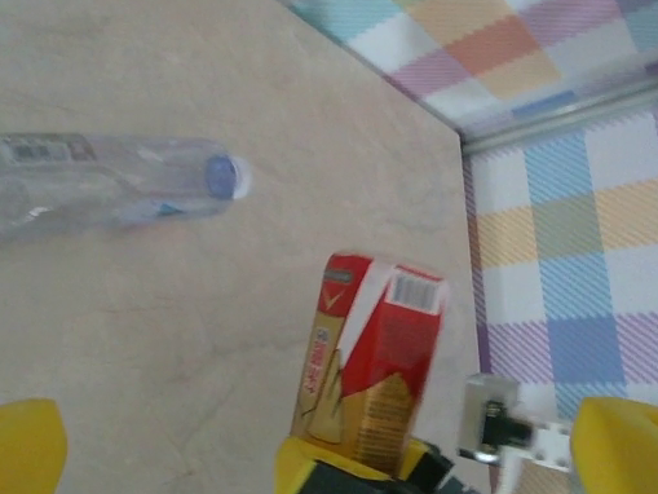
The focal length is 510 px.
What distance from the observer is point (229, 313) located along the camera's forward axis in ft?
1.270

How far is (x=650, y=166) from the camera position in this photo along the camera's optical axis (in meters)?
0.688

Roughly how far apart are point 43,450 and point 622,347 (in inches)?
29.03

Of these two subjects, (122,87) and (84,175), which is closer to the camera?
(84,175)

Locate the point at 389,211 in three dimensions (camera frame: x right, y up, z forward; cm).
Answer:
(7.1, 4.2, 59.7)

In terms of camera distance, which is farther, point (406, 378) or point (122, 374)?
point (122, 374)

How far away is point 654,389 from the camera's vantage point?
2.117 feet

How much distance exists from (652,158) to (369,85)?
0.402 meters

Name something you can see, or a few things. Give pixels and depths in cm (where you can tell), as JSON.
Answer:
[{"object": "red-and-gold drink carton", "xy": [372, 361], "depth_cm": 27.1}, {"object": "clear plastic bottle", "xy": [89, 184]}]

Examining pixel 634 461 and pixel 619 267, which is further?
pixel 619 267

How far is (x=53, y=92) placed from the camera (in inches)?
12.06

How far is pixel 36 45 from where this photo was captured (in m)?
0.303

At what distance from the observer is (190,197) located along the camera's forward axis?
1.069 ft

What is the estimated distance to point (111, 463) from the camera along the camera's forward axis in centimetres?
30.0

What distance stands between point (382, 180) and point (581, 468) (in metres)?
0.515

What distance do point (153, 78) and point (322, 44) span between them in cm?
23.8

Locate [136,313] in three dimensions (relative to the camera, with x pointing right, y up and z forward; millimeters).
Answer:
(-126, -43, 328)

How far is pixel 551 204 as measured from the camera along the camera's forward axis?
76.2cm
